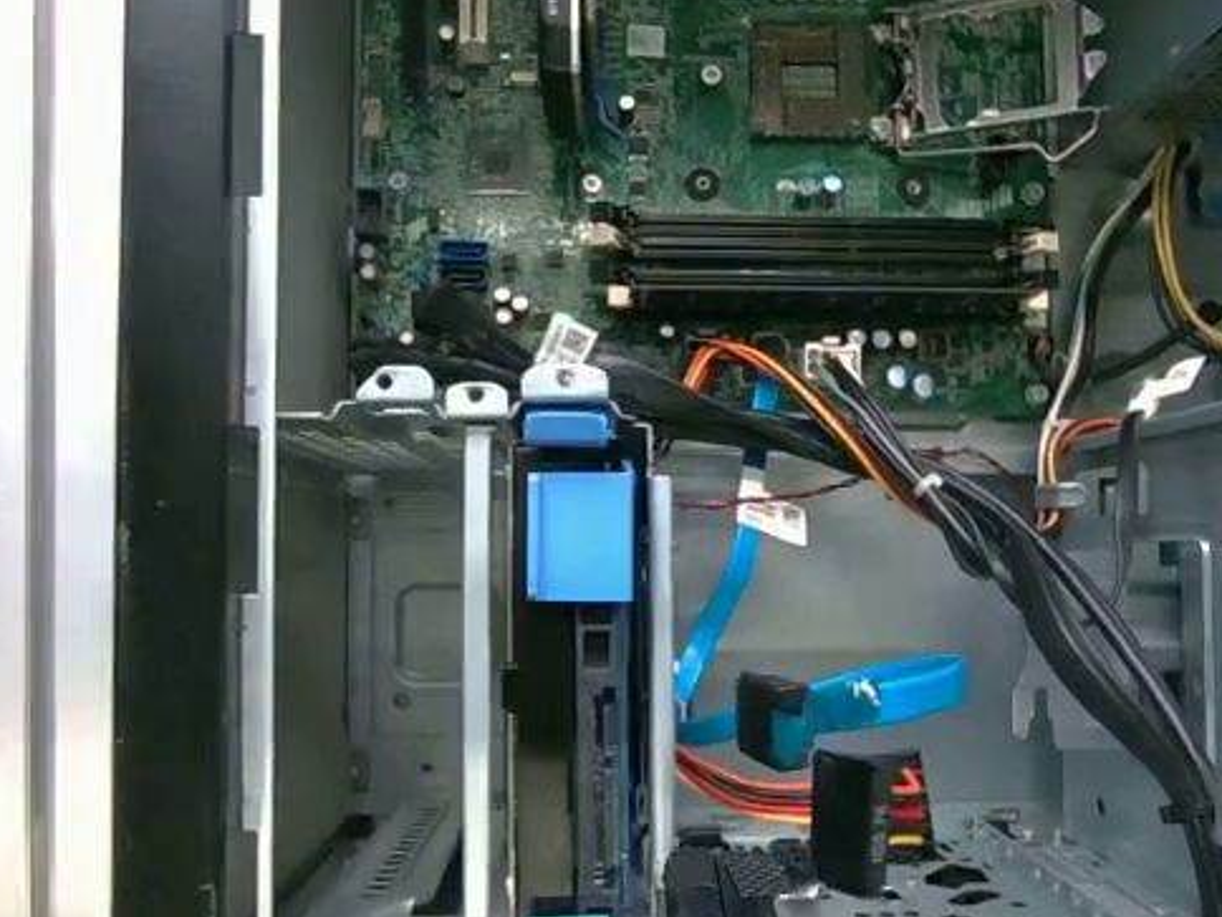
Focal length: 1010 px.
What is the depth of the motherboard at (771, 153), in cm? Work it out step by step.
Real span ≈ 24.3 cm
Opposite edges: (356, 142), (1050, 161)
Span in pixels = √((1050 - 356)² + (161 - 142)²) = 694 px
Depth = focal length × real span / span in pixels = 1010 × 24.3 / 694 = 35.4 cm
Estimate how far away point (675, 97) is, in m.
0.351
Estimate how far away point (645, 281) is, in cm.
33.5
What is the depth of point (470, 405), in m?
0.202
